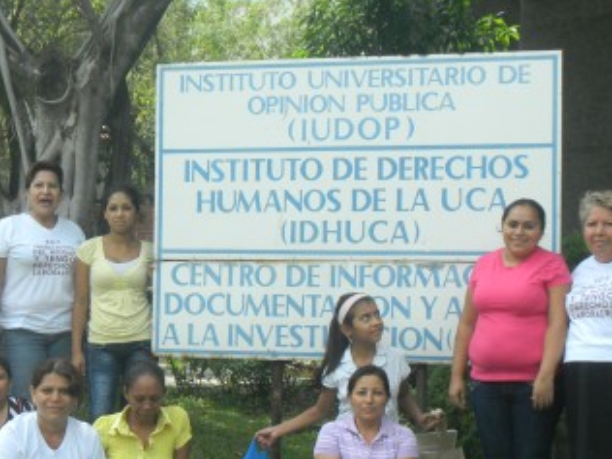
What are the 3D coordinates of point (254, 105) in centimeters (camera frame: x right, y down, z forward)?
(-28, -68, 796)

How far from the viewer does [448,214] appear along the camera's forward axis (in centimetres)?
769

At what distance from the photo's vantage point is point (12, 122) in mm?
11646

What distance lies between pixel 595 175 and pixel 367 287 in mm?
5419

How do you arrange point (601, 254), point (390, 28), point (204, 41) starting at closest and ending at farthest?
point (601, 254) < point (390, 28) < point (204, 41)

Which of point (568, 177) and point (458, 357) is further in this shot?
point (568, 177)

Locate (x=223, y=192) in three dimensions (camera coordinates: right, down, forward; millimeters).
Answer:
(-456, -204, 7968)

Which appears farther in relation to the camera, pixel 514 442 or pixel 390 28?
pixel 390 28

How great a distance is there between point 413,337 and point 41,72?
496cm

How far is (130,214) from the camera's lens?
7500mm

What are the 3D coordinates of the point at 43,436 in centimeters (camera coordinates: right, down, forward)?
(-113, 90, 614)

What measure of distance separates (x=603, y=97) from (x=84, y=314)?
654 cm

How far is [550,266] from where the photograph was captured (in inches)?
269

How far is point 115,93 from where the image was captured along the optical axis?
38.5 feet

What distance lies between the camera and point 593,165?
12654mm

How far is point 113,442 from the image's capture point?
6763 millimetres

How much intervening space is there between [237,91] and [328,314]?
133cm

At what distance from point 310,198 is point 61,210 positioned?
374 centimetres

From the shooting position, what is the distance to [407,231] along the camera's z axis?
7717 mm

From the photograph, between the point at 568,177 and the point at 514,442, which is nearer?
the point at 514,442

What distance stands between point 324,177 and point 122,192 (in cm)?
110

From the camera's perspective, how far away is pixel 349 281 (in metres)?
7.77

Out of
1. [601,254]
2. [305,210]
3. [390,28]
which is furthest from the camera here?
[390,28]
